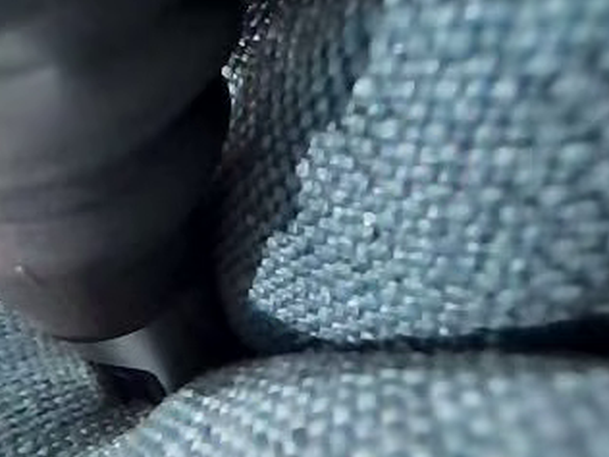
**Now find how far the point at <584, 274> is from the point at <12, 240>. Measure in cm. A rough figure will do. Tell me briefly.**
The segment joining the point at <12, 240> and the point at <584, 274> has a length of 5cm.

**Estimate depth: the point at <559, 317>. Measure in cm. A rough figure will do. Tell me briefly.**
The depth of the point at <559, 317> is 5cm.

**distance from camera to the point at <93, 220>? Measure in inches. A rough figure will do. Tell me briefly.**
The point at <93, 220> is at a depth of 2in.

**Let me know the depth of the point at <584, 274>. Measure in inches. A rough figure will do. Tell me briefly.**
The camera is separated from the point at <584, 274> by 2in.

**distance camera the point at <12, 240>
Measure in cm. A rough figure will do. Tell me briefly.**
The range from the camera to the point at <12, 240> is 6cm.

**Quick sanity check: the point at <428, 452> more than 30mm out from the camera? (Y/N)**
Y

